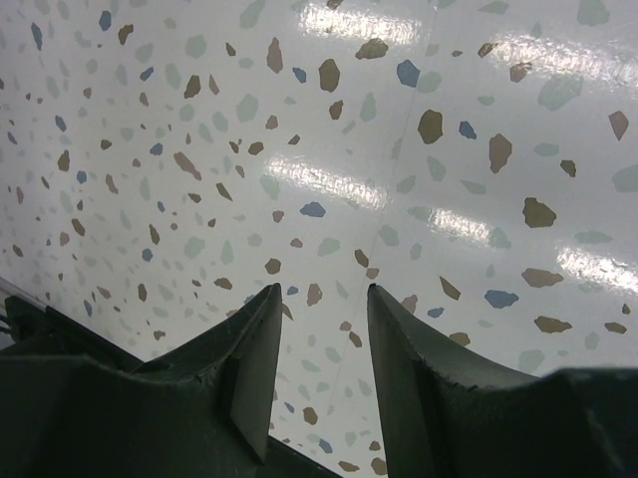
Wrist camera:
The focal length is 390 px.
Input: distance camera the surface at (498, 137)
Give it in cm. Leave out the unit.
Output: 21.4
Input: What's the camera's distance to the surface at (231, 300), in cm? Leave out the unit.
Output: 33.9
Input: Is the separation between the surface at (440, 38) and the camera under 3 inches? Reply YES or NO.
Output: NO
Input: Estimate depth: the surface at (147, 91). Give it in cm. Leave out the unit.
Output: 30.7
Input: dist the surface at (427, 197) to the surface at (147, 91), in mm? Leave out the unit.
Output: 233
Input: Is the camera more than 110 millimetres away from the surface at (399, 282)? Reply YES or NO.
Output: YES
